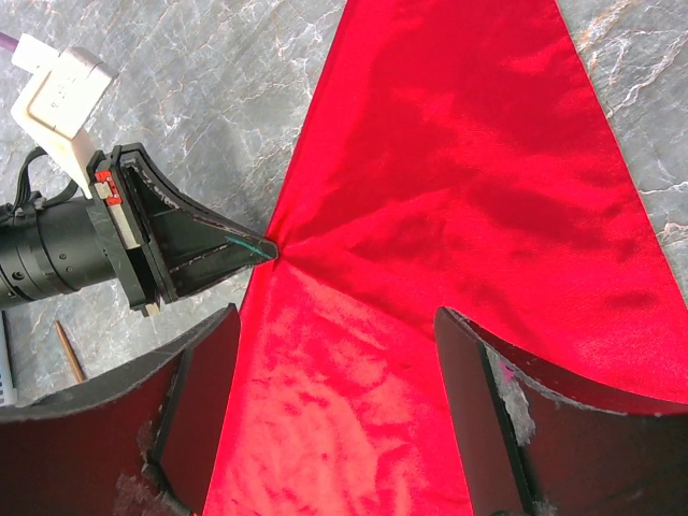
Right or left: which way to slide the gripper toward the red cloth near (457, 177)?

Right.

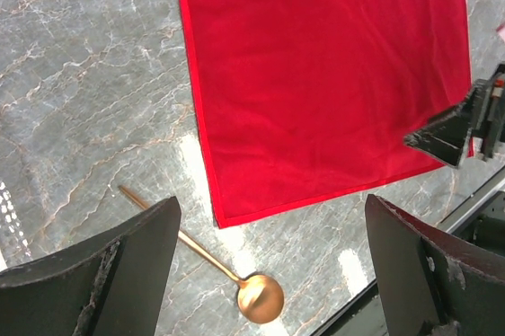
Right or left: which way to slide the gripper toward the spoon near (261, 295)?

Left.

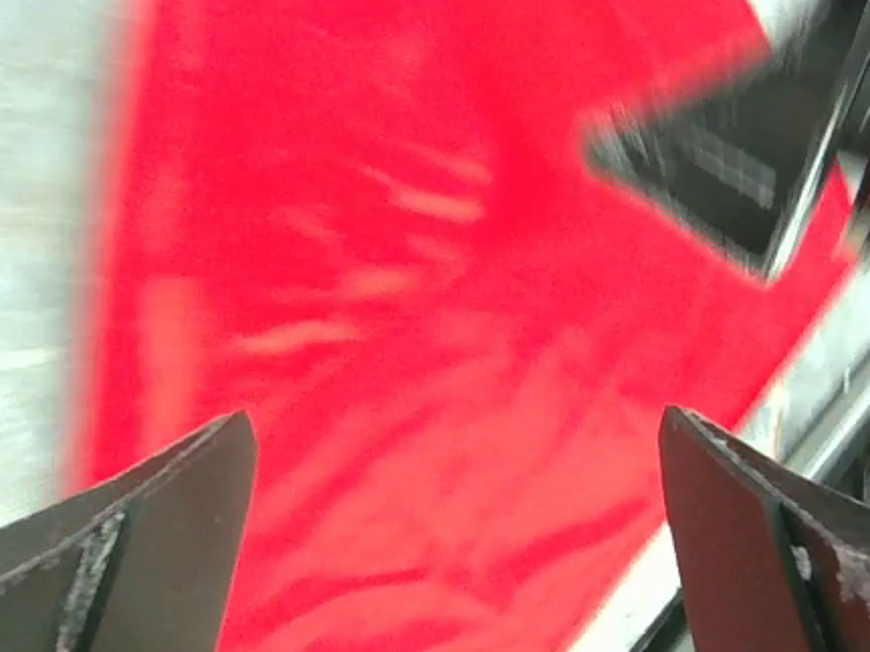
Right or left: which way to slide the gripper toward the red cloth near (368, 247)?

Left.

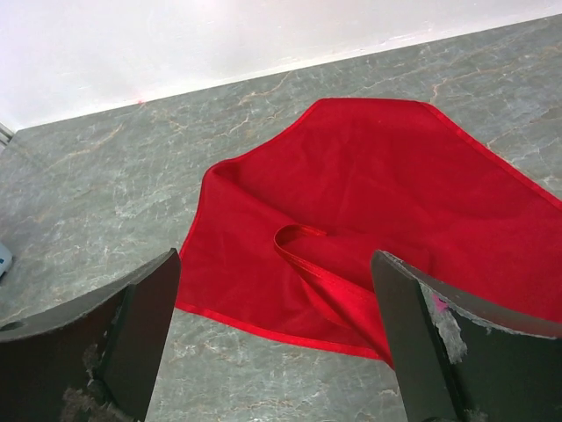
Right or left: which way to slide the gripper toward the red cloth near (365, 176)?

Right.

